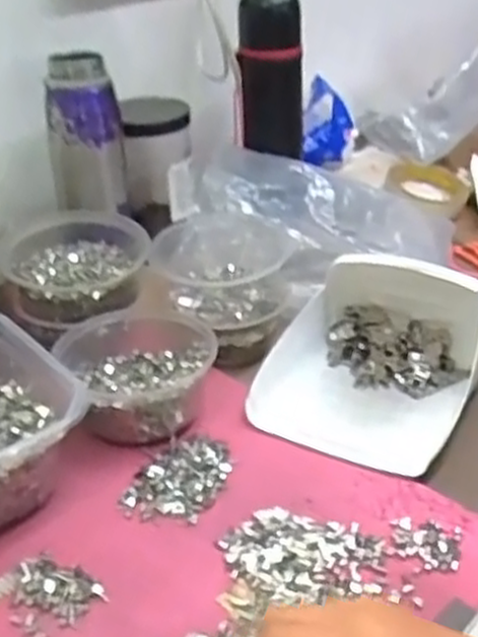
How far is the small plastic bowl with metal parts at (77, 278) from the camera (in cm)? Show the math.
Endpoints: (4, 261), (145, 261)
Actual size ≈ 11.8 cm
Apparent size = 145 − 4 = 141 px
Focal length ≈ 790 px
Depth = focal length × actual size ÷ apparent size = 790 × 11.8 ÷ 141 = 66.1 cm
